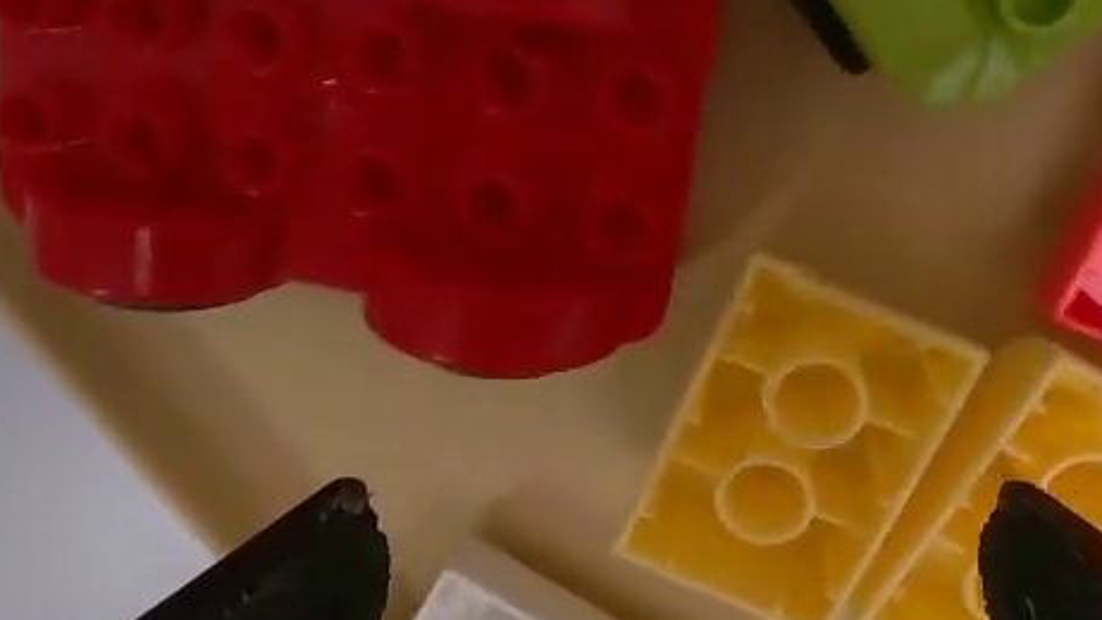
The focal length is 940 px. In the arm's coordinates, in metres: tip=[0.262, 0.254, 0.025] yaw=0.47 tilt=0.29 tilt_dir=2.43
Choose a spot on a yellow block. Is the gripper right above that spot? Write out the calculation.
Yellow block: at (821, 404)
Where the gripper would land: (704, 407)
Offset right in the picture: about 0.015 m
Offset up in the picture: about 0.001 m
Picture right, in the arm's axes = (cos(yaw), sin(yaw)) = (cos(0.47), sin(0.47)) = (0.892, 0.453)
Picture up, in the arm's axes = (-sin(yaw), cos(yaw)) = (-0.453, 0.892)
Move = offset right * picture right + offset up * picture up = 0.015 * (0.892, 0.453) + 0.001 * (-0.453, 0.892) = (0.013, 0.008) m
Goal = tip + move = (0.262, 0.254) + (0.013, 0.008) = (0.275, 0.262) m
Distance to move = sqrt(0.013^2 + 0.008^2) = 0.015 m
Lined up (within 0.02 m)? 0.015 < 0.02, so yes
